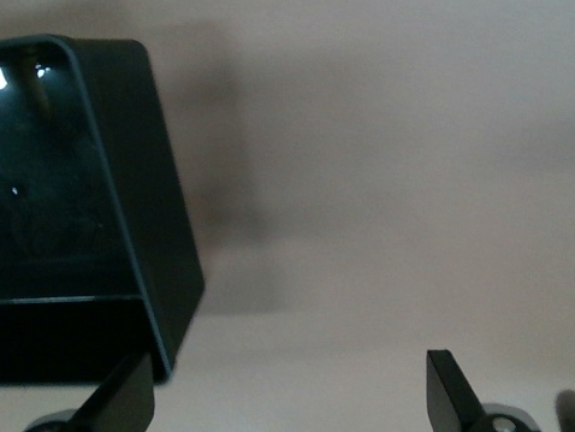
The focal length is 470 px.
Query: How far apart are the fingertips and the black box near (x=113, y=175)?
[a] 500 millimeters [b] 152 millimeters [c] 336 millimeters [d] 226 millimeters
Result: [b] 152 millimeters
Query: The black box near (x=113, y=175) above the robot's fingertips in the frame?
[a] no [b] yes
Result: [b] yes
